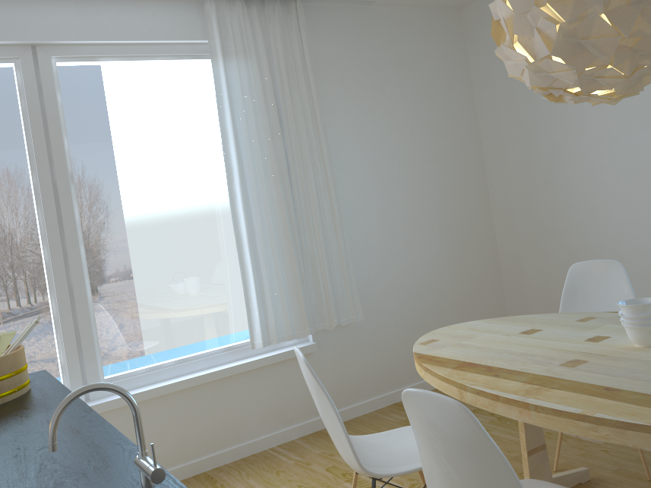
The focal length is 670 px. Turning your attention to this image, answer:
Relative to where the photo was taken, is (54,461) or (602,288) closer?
(54,461)

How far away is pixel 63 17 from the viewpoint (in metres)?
3.52

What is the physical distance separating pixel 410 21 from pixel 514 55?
2.75 metres

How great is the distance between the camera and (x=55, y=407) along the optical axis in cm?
191

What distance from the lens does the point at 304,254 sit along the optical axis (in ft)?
13.6

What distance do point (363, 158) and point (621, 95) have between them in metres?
2.43

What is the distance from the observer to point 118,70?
3760 mm

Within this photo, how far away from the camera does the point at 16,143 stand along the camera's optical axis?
3.48m

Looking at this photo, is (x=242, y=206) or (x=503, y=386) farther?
(x=242, y=206)

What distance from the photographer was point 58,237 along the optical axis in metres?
3.55

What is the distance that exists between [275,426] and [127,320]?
3.60ft

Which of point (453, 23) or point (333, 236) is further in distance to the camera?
point (453, 23)

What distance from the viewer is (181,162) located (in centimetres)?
394

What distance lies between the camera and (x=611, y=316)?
116 inches

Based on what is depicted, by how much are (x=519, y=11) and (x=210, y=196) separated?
2.40m

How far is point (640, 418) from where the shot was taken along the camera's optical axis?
177 cm

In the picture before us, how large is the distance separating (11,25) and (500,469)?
316cm

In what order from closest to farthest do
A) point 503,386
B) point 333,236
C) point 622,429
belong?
point 622,429 → point 503,386 → point 333,236

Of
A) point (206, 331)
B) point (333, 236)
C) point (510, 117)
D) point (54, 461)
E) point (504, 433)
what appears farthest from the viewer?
point (510, 117)

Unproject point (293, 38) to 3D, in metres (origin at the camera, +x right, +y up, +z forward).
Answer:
(-0.20, 1.31, 4.19)

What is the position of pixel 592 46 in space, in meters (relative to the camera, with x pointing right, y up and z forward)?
(0.80, 0.59, 1.99)

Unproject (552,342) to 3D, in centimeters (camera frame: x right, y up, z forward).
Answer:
(89, -38, 265)

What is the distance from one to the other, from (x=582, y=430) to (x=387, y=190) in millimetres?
2873
